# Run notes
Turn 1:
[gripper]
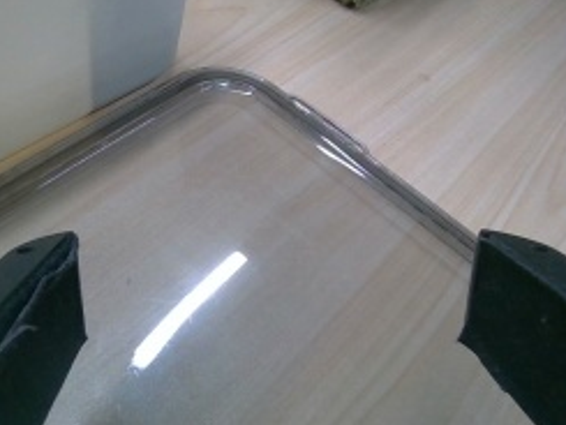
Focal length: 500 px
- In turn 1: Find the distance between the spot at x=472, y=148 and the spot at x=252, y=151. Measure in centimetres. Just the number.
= 10.0
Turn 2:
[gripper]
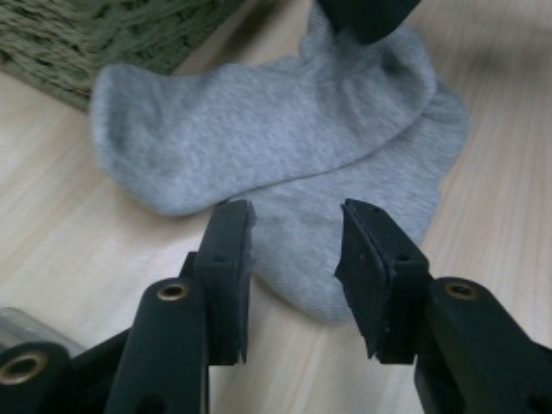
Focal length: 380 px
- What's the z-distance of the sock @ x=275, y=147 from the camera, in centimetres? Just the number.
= 15.5
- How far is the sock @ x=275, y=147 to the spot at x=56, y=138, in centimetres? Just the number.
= 9.2
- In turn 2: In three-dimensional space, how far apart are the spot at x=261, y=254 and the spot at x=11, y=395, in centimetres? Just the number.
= 7.8
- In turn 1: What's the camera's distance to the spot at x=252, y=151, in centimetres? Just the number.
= 19.4
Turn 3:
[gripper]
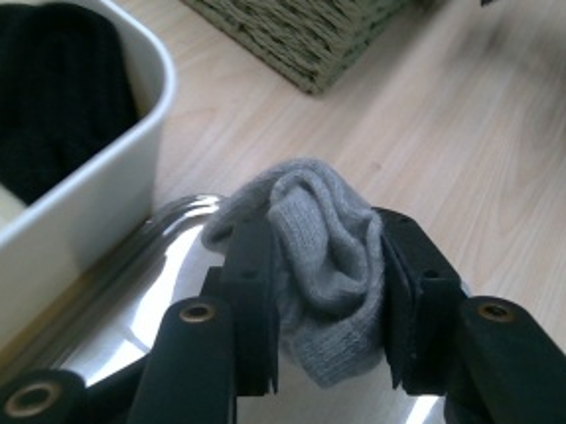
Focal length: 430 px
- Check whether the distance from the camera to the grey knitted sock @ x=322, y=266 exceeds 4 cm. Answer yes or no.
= Yes.
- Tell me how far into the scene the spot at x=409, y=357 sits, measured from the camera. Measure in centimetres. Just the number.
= 7.3
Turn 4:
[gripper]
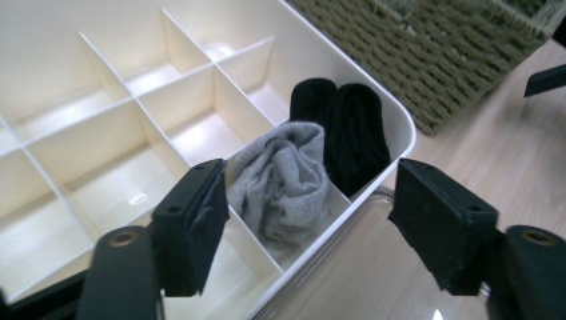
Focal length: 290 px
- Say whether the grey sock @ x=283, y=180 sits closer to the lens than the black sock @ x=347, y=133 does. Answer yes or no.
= Yes.
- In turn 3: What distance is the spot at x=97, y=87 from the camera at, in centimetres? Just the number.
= 13.0
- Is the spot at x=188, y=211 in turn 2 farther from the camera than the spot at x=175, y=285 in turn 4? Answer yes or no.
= Yes.
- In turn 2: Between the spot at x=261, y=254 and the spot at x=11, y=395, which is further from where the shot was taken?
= spot at x=261, y=254
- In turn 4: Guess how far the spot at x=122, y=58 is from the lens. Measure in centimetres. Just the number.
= 21.4
